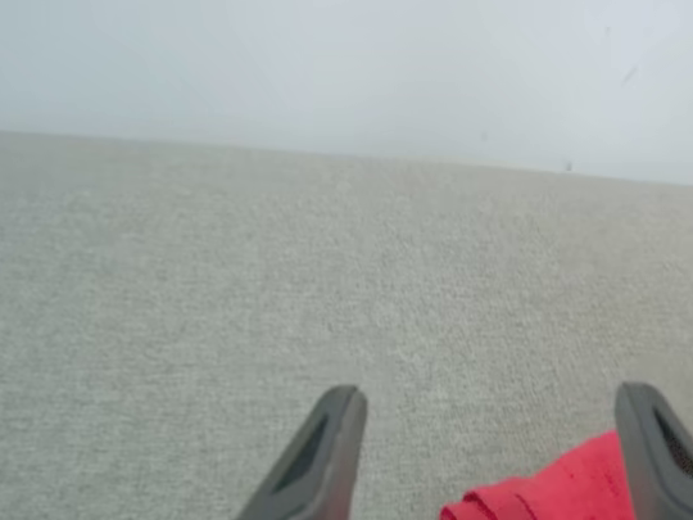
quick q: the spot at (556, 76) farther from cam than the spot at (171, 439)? yes
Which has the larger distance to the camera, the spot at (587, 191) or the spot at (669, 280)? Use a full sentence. Given the spot at (587, 191) and the spot at (669, 280), the farther one from the lens is the spot at (587, 191).
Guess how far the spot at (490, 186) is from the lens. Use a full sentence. The estimated depth of the spot at (490, 186) from the camera is 35.7 cm.
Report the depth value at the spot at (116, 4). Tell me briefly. The spot at (116, 4) sits 50.2 cm from the camera.
